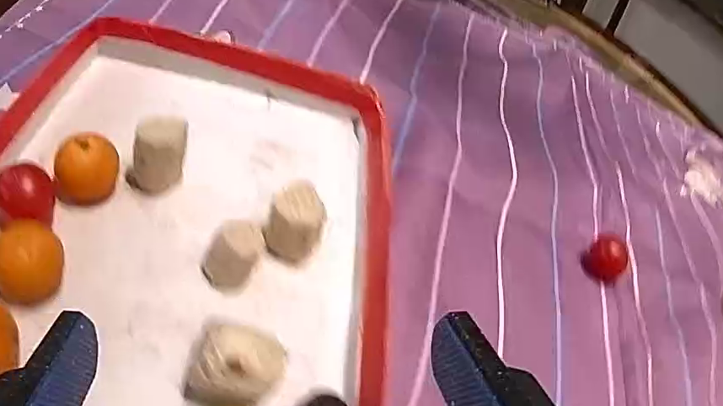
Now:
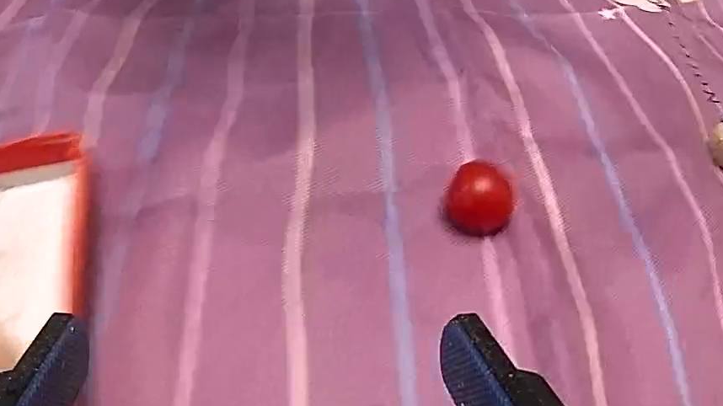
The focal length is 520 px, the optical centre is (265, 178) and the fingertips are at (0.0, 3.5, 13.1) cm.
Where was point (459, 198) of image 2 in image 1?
[598, 252]
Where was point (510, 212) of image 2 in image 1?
[619, 275]
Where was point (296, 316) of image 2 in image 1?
[497, 275]
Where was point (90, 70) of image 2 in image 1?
[355, 46]
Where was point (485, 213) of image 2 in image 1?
[610, 268]
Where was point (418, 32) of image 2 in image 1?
[575, 143]
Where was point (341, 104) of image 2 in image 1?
[528, 165]
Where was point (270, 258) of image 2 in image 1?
[482, 235]
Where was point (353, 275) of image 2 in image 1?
[531, 269]
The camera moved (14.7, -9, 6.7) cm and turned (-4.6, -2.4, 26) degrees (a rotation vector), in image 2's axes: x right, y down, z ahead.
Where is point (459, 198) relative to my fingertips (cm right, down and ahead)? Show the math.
Match in image 1: (598, 252)
Lens distortion: too large to triangulate
Depth by eye: about 21.7 cm
Right of the camera: about 8.5 cm
Down from the camera: about 0.9 cm
From the fingertips = (right, down, depth) - fingertips = (8.5, 0.9, 21.7) - (0.0, 3.5, 13.1) = (8.5, -2.6, 8.6) cm
Would the fingertips close on that exact spot? no
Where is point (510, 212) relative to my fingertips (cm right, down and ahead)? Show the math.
Match in image 1: (619, 275)
Lens distortion: too large to triangulate
Depth by eye: about 21.7 cm
Right of the camera: about 11.1 cm
Down from the camera: about 1.6 cm
From the fingertips = (right, down, depth) - fingertips = (11.1, 1.6, 21.7) - (0.0, 3.5, 13.1) = (11.1, -1.9, 8.6) cm
Would the fingertips close on that exact spot? no
